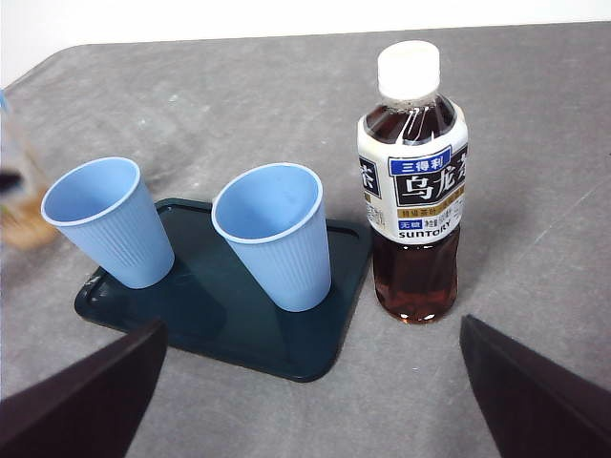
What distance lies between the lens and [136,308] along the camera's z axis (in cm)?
39.9

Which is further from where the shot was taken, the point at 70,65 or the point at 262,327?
the point at 70,65

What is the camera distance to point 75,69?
82.7 centimetres

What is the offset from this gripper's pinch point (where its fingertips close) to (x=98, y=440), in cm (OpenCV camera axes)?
(-4.6, 1.5, -3.2)

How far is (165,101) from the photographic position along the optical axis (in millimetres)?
669

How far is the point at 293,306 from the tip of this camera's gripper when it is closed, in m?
0.236

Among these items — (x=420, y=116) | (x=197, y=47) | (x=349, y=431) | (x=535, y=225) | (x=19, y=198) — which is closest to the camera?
(x=420, y=116)

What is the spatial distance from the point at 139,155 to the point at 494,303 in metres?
0.474

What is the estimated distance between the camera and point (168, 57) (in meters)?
0.777

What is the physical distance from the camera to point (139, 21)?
80.8 cm

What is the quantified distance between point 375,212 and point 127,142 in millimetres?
470

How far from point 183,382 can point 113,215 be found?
0.472ft

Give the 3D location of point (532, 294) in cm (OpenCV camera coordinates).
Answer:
(17.0, 5.2, 33.6)

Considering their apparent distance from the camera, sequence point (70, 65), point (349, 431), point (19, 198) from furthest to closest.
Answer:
point (70, 65), point (19, 198), point (349, 431)

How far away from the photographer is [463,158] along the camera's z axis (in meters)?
0.237

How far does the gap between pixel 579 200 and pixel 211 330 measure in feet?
1.127

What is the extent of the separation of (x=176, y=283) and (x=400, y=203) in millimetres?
254

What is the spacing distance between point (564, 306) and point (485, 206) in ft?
0.378

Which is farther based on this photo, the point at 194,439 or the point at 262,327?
the point at 262,327

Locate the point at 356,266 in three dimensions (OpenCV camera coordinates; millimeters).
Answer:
(38, 34, 380)

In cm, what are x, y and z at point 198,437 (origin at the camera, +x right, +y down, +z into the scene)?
(-8.3, 15.2, 31.3)

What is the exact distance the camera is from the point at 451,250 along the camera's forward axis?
0.929ft

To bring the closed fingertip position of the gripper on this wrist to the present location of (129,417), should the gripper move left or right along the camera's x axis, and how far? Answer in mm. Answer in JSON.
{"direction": "left", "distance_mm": 44}

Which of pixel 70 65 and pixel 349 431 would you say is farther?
pixel 70 65

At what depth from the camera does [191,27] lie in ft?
2.574

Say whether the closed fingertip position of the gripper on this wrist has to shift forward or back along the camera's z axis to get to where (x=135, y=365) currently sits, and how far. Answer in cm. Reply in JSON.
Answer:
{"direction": "back", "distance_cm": 1.9}

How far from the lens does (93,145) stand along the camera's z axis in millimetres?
622
